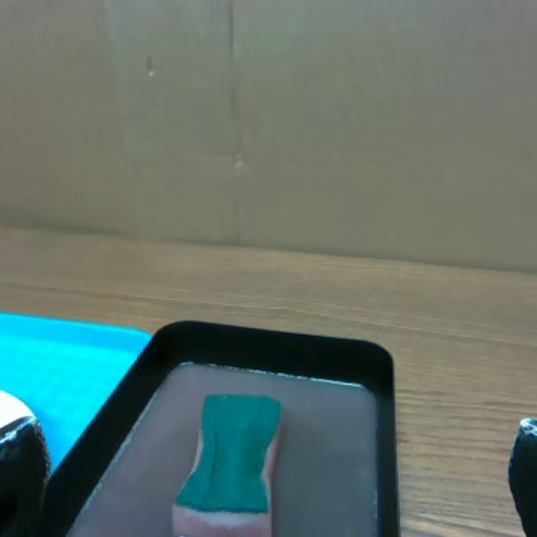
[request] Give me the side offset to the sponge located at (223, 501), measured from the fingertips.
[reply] left: 1.2 in
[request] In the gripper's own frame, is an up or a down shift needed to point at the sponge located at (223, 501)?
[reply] down
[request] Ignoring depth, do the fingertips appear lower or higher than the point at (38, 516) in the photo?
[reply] higher
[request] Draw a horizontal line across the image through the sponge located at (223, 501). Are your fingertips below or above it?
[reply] above
